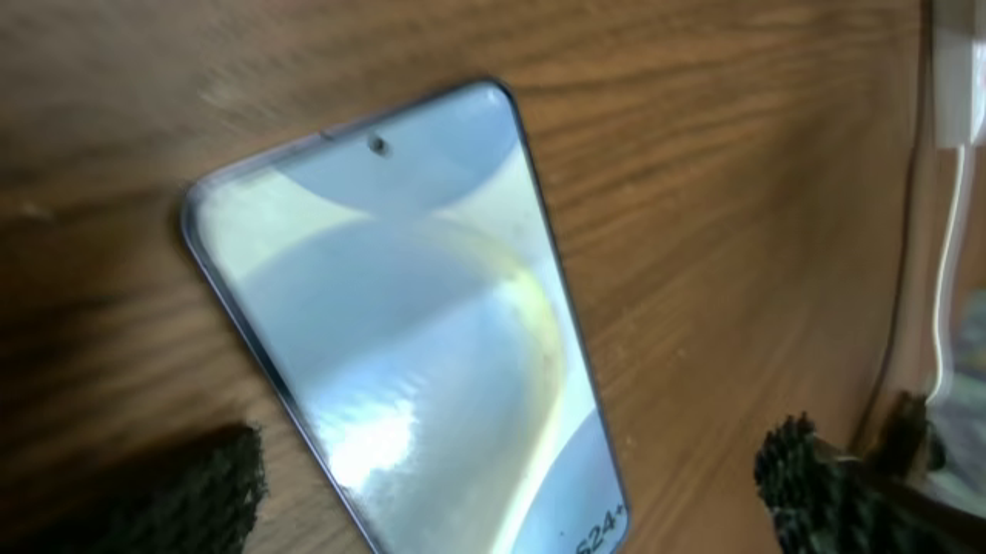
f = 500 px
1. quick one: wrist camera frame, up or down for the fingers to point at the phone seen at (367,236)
Up.
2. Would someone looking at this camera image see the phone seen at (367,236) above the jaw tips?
Yes.
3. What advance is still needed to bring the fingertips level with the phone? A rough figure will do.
Approx. 23 millimeters.
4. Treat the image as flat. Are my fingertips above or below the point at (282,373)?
In the image, the fingertips are below the point at (282,373).
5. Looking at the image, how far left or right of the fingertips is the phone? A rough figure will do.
It's 24 millimeters left.
